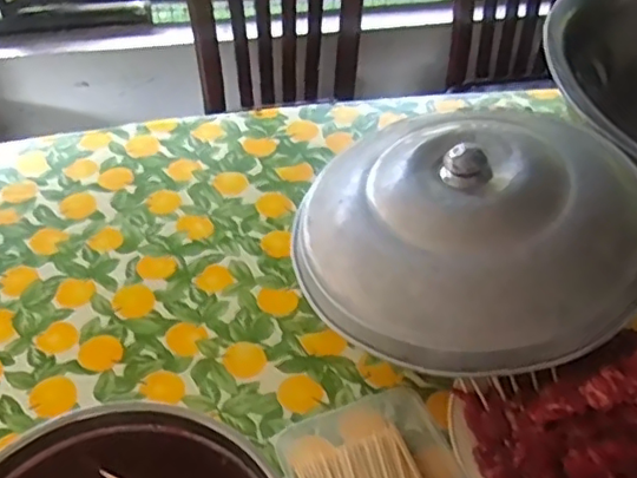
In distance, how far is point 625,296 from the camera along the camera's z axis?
63.8cm

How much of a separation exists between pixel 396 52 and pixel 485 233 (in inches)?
43.34

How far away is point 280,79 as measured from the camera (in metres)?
1.562

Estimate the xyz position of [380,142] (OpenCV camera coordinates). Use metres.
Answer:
(0.068, -0.107, 0.763)

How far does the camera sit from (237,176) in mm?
941

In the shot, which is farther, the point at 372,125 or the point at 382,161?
the point at 372,125

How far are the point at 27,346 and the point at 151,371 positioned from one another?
0.478 ft

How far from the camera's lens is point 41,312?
2.543 feet

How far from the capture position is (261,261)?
0.846 m

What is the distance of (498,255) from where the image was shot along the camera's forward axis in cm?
62.2

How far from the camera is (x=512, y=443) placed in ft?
2.116

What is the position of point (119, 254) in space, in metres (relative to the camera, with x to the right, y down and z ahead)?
(-0.249, 0.019, 0.841)

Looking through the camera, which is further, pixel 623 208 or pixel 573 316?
pixel 623 208

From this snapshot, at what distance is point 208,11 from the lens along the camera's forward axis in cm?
140.7

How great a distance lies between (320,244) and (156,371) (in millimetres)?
226

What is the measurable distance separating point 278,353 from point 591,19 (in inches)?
29.92

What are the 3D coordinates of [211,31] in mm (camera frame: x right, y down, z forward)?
(-226, -439, 1436)

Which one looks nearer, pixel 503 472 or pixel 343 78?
pixel 503 472

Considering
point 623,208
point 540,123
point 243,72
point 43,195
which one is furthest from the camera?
point 243,72

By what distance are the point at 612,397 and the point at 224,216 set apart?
0.510m

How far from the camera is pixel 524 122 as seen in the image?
737mm

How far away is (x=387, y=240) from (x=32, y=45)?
3.864 ft

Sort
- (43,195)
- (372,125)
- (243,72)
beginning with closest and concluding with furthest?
(43,195)
(372,125)
(243,72)
